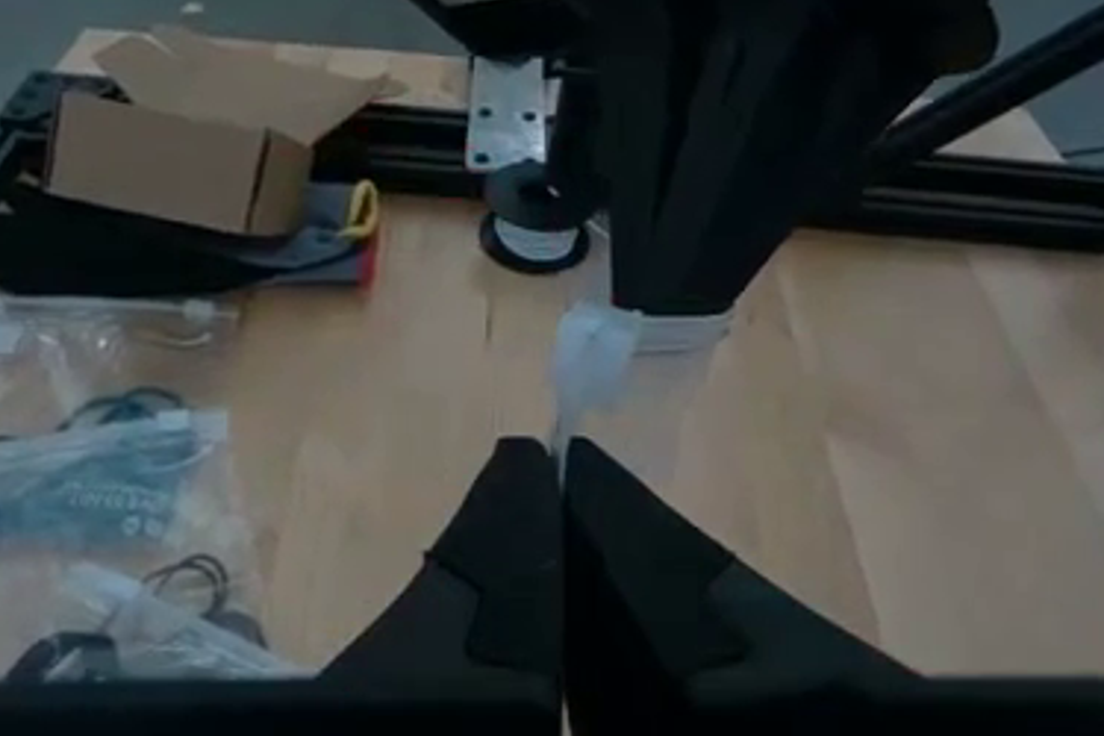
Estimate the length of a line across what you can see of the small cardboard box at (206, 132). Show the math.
Real size ≈ 12.5 cm
Edge pixels: (61, 99), (311, 157)
Apparent size = √((311 - 61)² + (157 - 99)²) = 257 px
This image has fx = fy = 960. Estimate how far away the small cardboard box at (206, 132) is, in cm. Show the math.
Distance = focal length · real size / apparent size = 960 · 12.5 / 257 = 46.7 cm
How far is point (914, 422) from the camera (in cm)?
49.1
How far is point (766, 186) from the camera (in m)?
0.151
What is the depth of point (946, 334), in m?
0.543
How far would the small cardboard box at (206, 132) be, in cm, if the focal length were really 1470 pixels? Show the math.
Distance = focal length · real size / apparent size = 1470 · 12.5 / 257 = 71.5 cm
